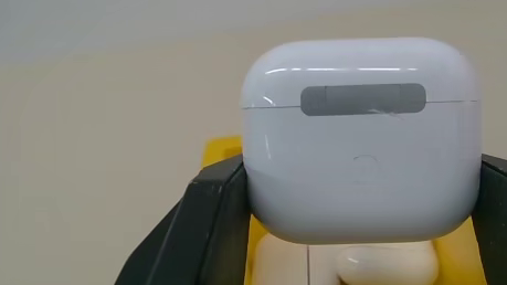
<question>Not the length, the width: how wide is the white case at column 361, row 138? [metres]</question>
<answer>0.048 m</answer>
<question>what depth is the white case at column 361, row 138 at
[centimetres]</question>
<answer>8.5 cm</answer>
